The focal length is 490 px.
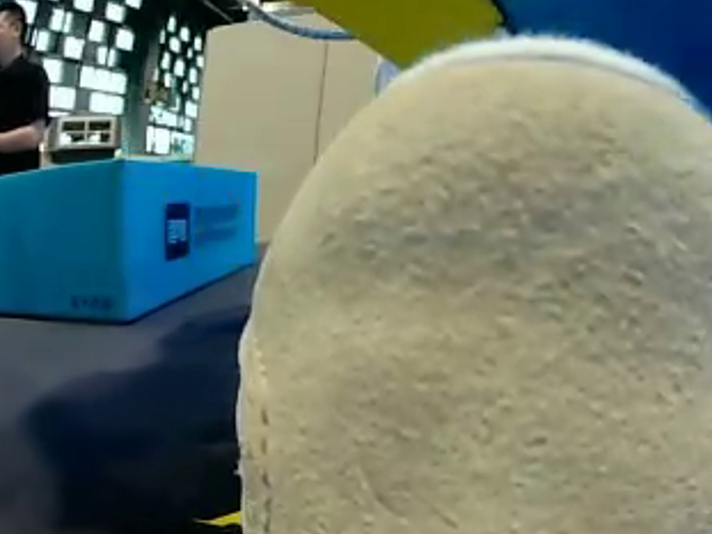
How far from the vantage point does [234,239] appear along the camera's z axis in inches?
26.06

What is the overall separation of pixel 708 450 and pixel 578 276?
2.1 centimetres

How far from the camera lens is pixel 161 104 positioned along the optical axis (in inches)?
235.46

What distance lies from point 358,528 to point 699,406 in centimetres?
3.3

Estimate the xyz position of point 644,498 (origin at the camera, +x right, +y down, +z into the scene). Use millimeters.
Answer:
(24, 20, 33)

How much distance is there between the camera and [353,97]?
95.60 inches

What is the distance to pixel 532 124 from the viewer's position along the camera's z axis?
37mm

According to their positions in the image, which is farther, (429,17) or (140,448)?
(140,448)

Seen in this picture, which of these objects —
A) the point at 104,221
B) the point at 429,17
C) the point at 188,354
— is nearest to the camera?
the point at 429,17

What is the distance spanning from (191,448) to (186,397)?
0.192ft

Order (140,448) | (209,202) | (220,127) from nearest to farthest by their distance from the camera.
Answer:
(140,448)
(209,202)
(220,127)

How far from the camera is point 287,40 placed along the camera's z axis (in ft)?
8.107

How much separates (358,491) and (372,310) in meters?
0.016

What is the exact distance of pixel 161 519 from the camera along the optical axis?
0.492 feet

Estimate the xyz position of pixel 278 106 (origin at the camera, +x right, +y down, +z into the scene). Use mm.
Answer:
(-458, -861, 2530)

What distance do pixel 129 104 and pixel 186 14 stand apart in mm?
1568

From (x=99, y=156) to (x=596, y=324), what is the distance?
3997 millimetres

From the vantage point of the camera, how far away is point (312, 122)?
8.196ft

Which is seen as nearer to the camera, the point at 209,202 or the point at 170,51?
the point at 209,202

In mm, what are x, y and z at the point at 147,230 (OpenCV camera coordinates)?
(-200, -37, 430)

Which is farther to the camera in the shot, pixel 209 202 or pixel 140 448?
pixel 209 202

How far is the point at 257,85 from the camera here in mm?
2541

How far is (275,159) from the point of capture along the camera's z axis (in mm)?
2580
